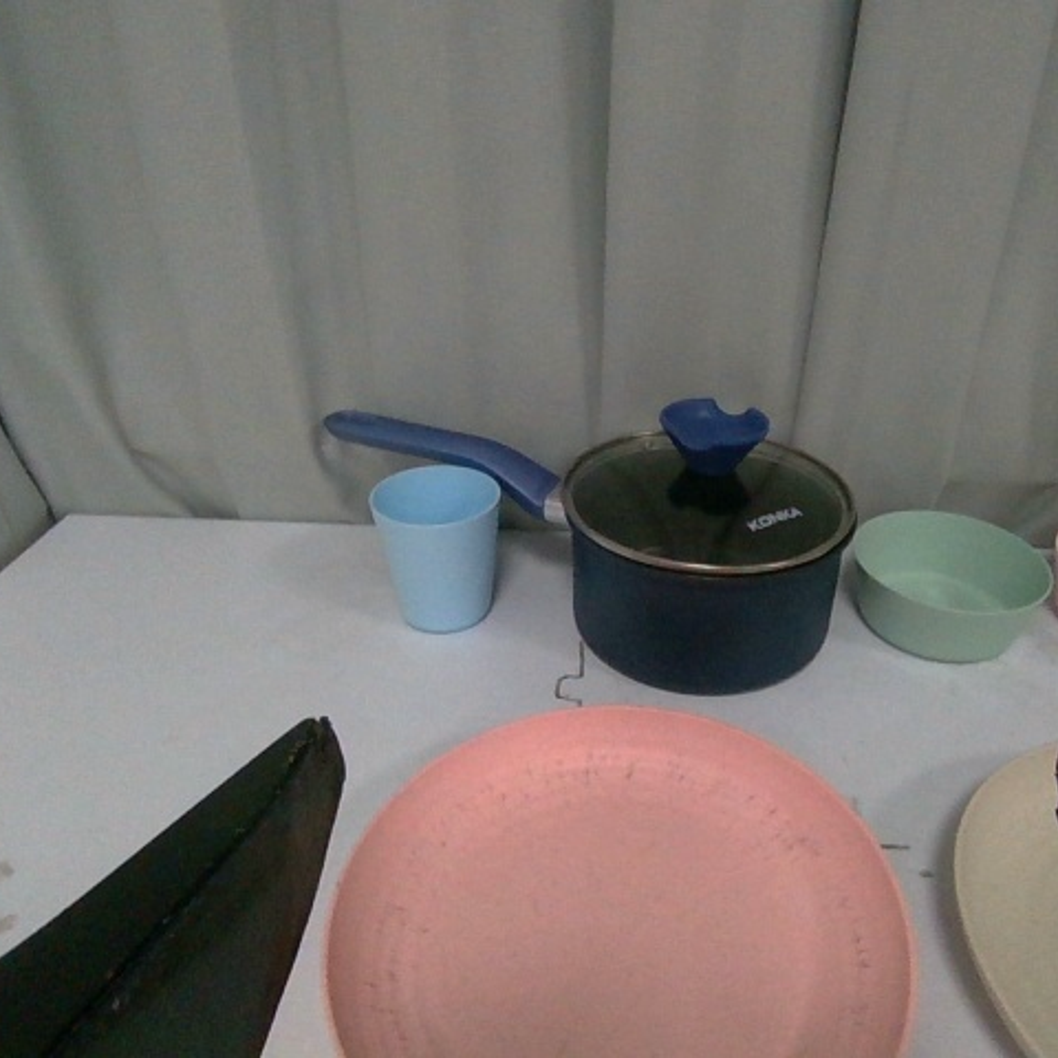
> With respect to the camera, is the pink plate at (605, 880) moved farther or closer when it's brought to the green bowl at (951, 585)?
farther
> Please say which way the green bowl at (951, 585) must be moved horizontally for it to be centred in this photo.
left
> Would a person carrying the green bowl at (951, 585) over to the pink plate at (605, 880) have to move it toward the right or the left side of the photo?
left
